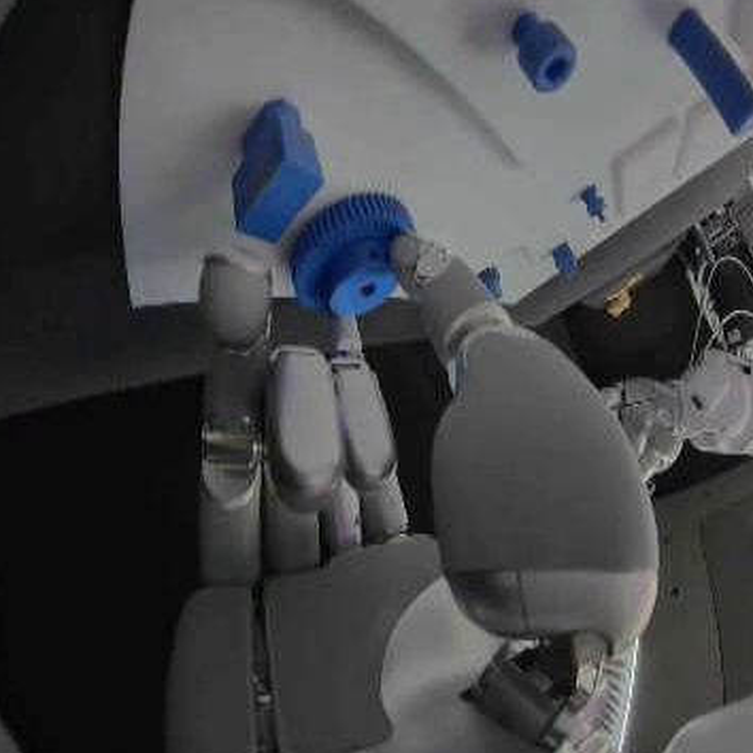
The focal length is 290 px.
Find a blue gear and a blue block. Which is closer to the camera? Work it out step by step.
Blue gear: pixel (347, 256), depth ≈ 11.0 cm
Blue block: pixel (279, 169), depth ≈ 5.1 cm
Comparison: 5.1 < 11.0
Closer: blue block
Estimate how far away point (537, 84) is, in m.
0.050
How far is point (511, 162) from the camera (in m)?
0.116
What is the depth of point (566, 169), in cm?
13.2
